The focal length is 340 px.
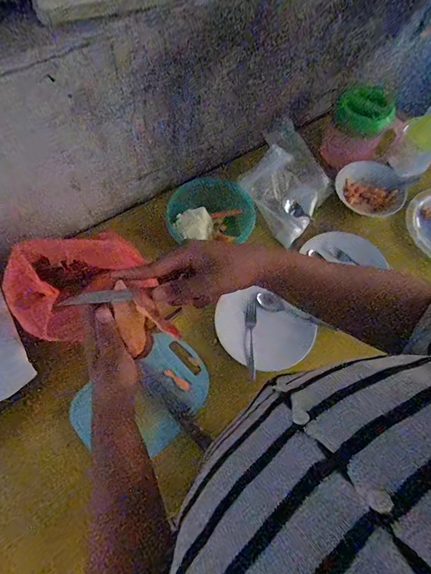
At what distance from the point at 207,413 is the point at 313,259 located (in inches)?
15.13

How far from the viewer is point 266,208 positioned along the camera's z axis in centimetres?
77.8

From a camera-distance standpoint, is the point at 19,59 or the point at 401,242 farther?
the point at 401,242

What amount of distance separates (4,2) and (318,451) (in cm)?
64.4

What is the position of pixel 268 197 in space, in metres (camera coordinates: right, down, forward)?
(0.121, -0.206, 0.779)

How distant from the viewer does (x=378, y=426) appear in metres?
0.226

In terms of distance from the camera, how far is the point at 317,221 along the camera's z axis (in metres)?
0.802

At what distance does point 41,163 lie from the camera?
61.7 cm

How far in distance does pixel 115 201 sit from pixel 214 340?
353 millimetres

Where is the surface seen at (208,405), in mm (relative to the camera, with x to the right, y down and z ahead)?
(-13, 215, 615)

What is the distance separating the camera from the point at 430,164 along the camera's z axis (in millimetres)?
818

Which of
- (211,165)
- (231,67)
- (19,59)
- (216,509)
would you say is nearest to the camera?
(216,509)

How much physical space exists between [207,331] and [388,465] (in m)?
0.487

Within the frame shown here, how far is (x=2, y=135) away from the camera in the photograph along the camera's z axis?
56.3cm

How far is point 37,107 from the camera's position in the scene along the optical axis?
1.857 ft

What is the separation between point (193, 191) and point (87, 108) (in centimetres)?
26.1

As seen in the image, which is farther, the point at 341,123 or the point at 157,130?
the point at 341,123

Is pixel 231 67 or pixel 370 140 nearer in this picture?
pixel 231 67

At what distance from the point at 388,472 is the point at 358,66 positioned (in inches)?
30.81

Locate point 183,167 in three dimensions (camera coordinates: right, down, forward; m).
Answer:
(-0.071, -0.260, 0.741)

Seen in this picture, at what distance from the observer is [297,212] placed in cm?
78.7

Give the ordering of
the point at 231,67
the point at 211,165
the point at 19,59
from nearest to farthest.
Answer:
the point at 19,59 < the point at 231,67 < the point at 211,165

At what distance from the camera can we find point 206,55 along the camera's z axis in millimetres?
637
